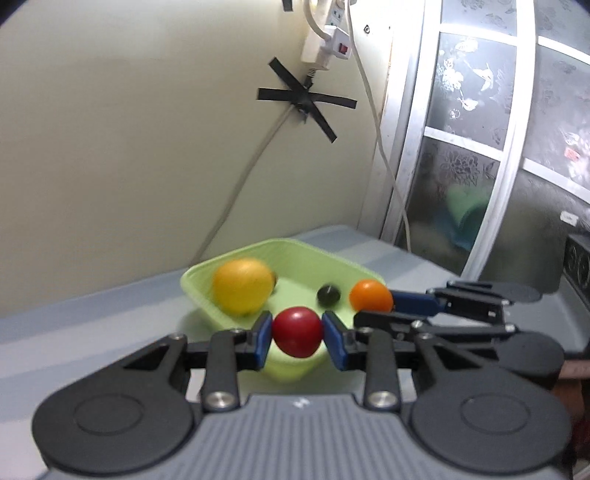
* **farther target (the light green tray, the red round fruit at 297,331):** light green tray
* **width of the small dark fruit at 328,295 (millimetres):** 31
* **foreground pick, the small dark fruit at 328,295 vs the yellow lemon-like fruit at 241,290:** yellow lemon-like fruit
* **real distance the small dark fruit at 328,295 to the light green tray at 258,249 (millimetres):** 110
